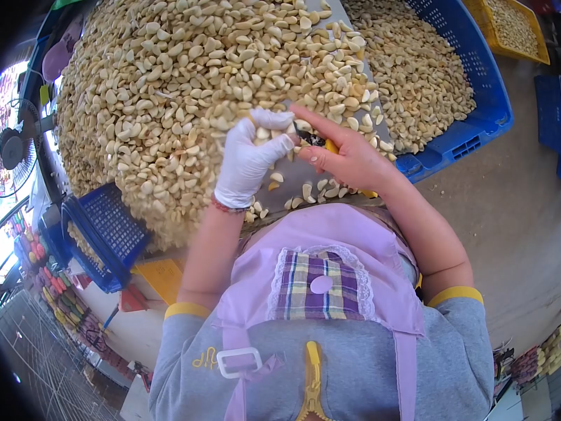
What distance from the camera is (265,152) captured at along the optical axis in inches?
9.38

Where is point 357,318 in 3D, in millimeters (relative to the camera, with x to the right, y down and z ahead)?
(56, 82, 141)

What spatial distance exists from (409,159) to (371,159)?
0.294 meters

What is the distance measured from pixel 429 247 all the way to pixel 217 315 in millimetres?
286

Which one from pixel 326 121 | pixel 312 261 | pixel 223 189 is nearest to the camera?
pixel 312 261

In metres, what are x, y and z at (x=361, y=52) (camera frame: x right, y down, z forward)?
(0.124, -0.262, 0.266)

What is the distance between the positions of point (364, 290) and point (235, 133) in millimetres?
220

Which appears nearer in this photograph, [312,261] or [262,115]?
[312,261]

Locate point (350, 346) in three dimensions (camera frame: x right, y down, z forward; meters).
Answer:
(0.057, 0.116, 0.150)

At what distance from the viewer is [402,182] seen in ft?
0.775

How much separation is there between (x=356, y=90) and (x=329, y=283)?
0.291m

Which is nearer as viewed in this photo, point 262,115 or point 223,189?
point 262,115

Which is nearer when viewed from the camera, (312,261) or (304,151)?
(312,261)

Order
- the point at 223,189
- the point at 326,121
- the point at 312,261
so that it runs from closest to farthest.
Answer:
the point at 312,261 → the point at 326,121 → the point at 223,189

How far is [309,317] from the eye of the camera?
14.8 centimetres

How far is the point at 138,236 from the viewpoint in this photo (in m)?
0.426

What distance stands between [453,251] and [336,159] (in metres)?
0.222

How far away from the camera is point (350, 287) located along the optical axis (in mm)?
174

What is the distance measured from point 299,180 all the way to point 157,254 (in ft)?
1.513

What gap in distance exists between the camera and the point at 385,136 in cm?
33.4

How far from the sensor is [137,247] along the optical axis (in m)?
0.418

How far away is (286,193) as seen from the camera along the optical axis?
0.434 meters

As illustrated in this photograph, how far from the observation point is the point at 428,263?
0.260 metres
